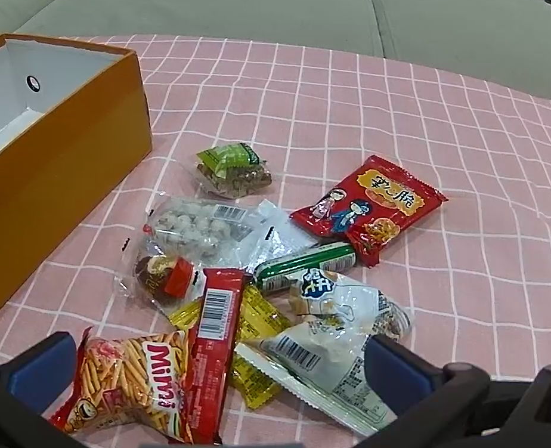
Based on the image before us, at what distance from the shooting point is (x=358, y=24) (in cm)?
70.2

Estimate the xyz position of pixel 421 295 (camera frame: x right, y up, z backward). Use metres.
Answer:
(0.115, -0.055, -0.333)

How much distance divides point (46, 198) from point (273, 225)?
0.18 m

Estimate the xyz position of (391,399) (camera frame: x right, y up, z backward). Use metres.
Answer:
(0.032, -0.046, -0.110)

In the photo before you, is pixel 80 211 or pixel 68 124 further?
pixel 80 211

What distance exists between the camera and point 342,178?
16.58 inches

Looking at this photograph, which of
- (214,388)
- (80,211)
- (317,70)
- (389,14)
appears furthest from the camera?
(389,14)

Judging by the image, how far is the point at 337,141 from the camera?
45.9cm

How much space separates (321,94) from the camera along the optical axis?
518mm

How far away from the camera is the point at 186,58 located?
0.58m

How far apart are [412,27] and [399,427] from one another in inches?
29.96

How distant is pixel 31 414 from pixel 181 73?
0.55 metres

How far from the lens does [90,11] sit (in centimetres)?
73.2

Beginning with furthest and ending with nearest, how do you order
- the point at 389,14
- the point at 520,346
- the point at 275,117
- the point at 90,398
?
the point at 389,14 > the point at 275,117 > the point at 520,346 > the point at 90,398

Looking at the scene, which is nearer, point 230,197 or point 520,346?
point 520,346

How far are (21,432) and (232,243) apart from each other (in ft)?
0.94

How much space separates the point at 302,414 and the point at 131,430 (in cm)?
11.1

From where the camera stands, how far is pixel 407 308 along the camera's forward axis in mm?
325

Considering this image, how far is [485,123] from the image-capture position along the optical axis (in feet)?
1.66

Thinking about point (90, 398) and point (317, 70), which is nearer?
point (90, 398)

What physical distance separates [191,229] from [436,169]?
0.842ft

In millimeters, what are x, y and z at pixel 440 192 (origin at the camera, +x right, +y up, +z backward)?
(152, 29, -388)

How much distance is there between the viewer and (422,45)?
25.66 inches
